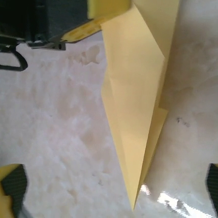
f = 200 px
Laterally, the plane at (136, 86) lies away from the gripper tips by 16 mm right.
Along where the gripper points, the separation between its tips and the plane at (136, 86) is 79 mm.
